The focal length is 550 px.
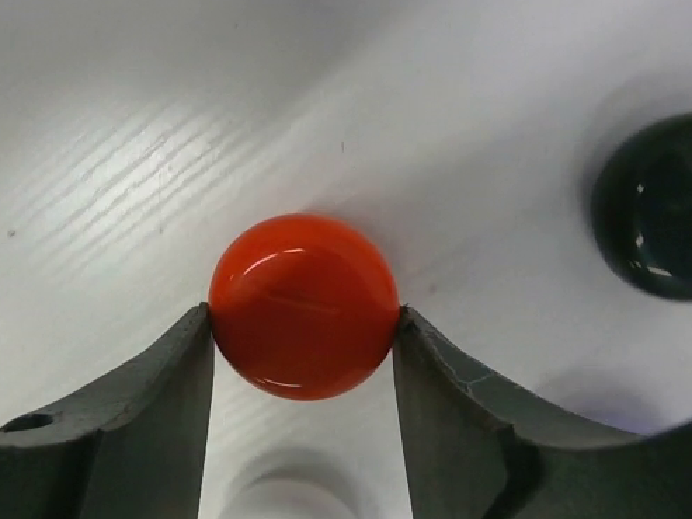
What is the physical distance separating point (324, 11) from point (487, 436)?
12.0 cm

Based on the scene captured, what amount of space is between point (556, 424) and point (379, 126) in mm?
99

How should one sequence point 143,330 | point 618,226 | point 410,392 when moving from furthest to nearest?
point 143,330 > point 618,226 > point 410,392

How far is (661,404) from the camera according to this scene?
16.7cm

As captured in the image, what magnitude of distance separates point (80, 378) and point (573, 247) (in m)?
0.154

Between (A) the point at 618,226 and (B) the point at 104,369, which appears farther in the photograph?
(B) the point at 104,369

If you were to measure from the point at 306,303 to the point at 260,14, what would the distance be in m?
0.080

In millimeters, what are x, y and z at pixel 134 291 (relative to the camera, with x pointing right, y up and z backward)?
(-64, -10, -162)

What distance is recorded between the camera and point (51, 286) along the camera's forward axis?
0.532 feet

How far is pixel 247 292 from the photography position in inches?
5.12

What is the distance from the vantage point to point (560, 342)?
0.537ft

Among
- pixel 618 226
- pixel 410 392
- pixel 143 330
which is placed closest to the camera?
pixel 410 392

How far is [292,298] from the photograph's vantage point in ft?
0.425

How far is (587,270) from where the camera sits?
15.9 cm

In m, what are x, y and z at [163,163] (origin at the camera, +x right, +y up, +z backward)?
(-0.053, 0.028, -0.155)

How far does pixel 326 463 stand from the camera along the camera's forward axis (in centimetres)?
17.2

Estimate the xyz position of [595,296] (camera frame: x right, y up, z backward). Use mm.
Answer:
(71, -11, -161)

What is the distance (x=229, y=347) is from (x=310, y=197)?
1.92 inches

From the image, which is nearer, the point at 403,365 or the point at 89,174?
the point at 403,365

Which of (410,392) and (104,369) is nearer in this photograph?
(410,392)

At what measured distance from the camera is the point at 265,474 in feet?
0.567

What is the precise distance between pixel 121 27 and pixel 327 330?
0.102m

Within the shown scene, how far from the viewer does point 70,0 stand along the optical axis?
0.146 m
